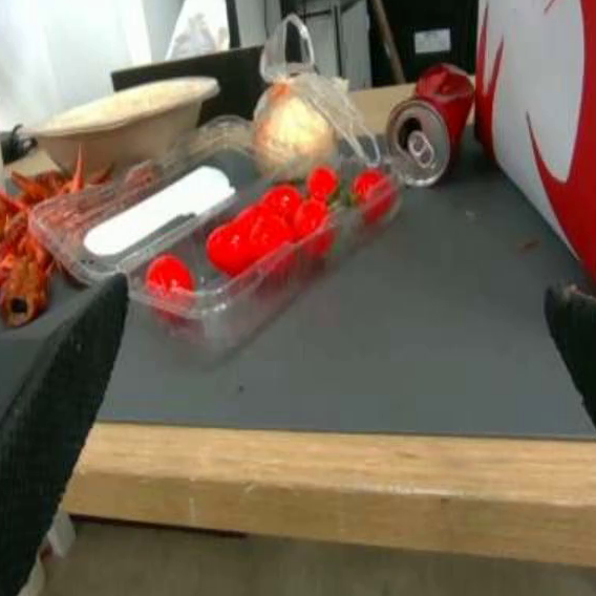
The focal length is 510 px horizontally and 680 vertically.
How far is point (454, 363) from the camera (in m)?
0.238
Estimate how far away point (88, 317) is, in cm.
10.4
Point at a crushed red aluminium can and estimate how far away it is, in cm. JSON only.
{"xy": [427, 123], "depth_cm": 40.3}
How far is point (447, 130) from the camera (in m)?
0.400
